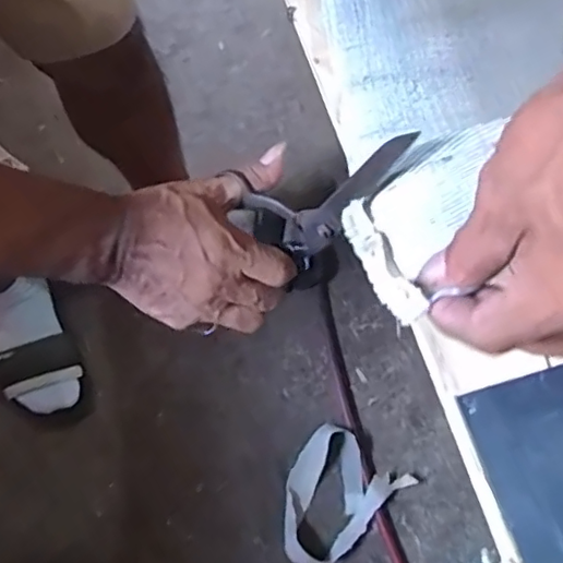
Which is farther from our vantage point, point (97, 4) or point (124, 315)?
point (124, 315)

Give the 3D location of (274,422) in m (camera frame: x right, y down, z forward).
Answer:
(-0.010, 0.203, 0.901)

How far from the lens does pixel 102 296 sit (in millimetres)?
948

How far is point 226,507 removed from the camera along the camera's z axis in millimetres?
863

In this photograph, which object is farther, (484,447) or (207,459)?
(207,459)

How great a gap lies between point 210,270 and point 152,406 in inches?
22.31

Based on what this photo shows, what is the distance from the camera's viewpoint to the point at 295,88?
1105mm

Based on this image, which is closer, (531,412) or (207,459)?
(531,412)

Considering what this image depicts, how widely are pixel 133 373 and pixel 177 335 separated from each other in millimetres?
83

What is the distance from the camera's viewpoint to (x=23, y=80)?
1111mm

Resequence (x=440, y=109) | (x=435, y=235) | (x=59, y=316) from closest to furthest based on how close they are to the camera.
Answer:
1. (x=435, y=235)
2. (x=440, y=109)
3. (x=59, y=316)

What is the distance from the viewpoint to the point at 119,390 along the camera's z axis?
2.995 ft

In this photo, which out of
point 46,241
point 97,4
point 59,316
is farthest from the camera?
point 59,316

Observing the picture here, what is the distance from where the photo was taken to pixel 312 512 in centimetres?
85.0

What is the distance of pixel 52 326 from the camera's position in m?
0.904

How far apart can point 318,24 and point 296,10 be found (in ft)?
0.079

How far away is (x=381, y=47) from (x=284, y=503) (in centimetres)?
62.1

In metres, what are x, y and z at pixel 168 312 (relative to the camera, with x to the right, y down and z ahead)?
(-0.075, 0.021, 0.418)

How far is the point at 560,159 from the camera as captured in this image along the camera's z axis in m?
0.207

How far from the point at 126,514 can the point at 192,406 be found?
169 mm

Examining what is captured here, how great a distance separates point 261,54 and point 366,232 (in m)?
0.899

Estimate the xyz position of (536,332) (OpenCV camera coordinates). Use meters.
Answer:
(0.094, 0.019, 0.231)

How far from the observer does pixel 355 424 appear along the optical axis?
0.897m
